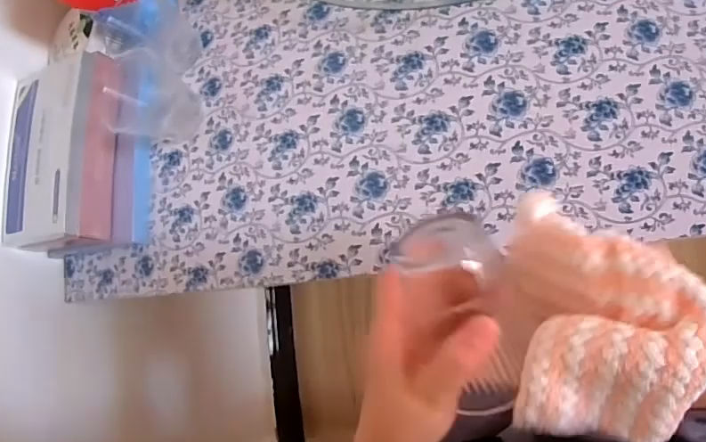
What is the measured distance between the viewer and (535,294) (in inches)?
11.67

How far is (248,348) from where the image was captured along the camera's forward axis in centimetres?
97.4

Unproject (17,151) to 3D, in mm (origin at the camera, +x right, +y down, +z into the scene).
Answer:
(-379, -75, 520)

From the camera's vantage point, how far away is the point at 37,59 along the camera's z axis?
1.887 ft

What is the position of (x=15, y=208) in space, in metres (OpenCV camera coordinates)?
(-0.371, -0.014, 0.509)

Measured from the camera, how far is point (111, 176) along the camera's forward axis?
53.8cm

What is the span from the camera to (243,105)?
516 mm

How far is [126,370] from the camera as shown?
2.305 feet

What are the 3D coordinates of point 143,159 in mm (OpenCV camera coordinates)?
(-229, -65, 557)

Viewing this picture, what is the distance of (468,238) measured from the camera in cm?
26.8

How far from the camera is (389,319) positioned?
0.281 metres

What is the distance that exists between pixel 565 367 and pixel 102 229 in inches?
18.46

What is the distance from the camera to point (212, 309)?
86.4 centimetres
